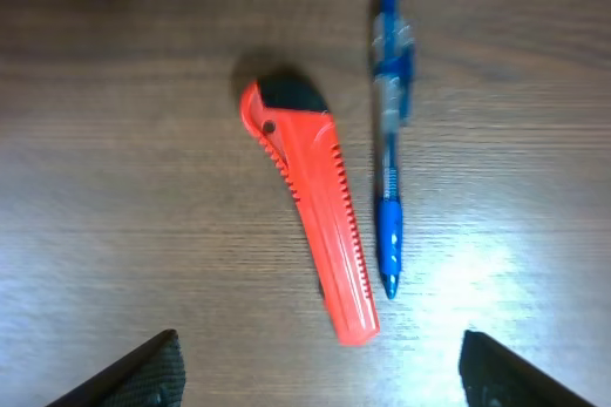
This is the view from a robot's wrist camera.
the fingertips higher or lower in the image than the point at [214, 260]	lower
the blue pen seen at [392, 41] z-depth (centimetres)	15.7
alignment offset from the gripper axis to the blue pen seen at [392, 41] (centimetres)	right: 2.7; up: 6.9
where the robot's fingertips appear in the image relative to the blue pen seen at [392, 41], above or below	below
